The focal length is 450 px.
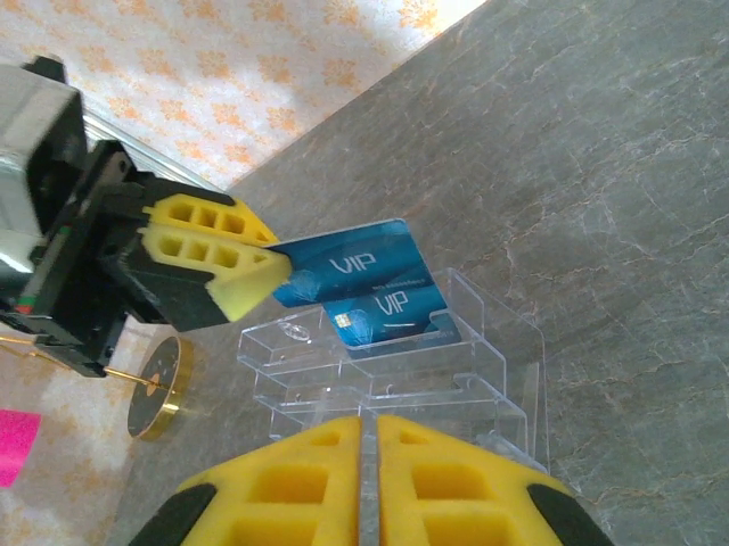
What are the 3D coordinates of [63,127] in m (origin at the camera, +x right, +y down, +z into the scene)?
(-0.107, -0.050, 0.154)

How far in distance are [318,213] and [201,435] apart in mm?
305

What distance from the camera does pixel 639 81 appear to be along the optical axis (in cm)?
30.3

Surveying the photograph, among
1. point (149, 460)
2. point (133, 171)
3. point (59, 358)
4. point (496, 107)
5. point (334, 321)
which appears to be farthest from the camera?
point (149, 460)

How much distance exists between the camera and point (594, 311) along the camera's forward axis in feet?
0.850

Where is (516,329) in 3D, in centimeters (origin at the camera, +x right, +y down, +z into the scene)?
(9.6, 3.9, 29.0)

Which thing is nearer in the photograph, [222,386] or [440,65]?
[440,65]

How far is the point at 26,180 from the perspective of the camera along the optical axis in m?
0.143

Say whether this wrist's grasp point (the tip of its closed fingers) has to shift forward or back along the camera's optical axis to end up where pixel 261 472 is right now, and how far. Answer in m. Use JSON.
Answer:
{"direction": "back", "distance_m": 0.025}

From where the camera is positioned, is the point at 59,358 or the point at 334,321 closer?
the point at 59,358

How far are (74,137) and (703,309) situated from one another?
29.3cm

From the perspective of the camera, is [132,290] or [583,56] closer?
[132,290]

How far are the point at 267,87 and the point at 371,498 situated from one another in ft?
1.888

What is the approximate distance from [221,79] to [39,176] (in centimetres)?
57.8

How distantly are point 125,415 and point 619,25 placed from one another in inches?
32.92

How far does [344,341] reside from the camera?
28.1 cm

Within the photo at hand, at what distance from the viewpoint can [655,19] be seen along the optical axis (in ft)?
1.035

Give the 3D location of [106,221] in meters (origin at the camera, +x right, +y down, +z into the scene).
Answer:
(-0.115, -0.021, 0.194)

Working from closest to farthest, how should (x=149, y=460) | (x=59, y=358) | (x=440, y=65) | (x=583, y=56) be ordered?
(x=59, y=358) < (x=583, y=56) < (x=440, y=65) < (x=149, y=460)

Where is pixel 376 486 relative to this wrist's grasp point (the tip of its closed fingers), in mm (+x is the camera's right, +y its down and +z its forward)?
(5, 118, 220)

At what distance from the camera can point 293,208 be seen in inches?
24.29

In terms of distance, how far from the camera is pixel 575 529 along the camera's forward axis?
54 mm

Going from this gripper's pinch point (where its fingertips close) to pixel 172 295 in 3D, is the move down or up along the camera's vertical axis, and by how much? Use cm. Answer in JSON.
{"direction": "up", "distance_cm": 2.4}

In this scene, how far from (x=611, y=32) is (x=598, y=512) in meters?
0.336

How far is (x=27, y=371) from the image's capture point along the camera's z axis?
65.7cm

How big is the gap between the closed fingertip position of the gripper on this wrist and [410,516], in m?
0.037

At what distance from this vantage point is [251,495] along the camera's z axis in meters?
0.062
